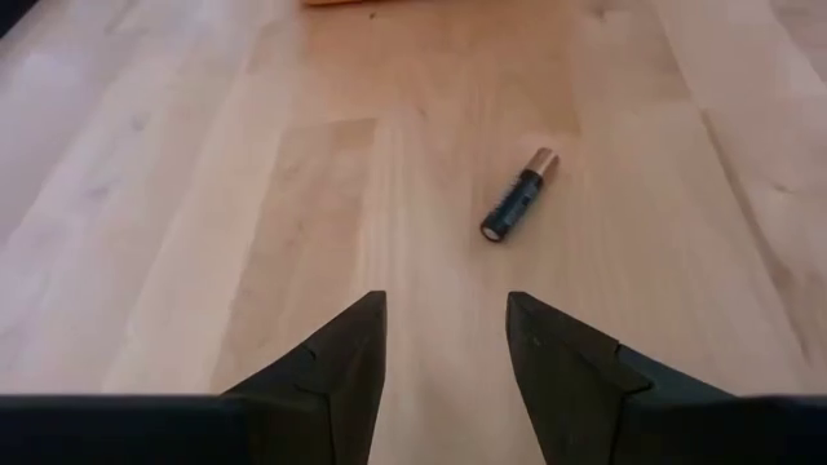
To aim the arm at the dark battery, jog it 2.2 cm right and 0.9 cm up.
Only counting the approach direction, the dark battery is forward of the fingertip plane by 5.1 cm.
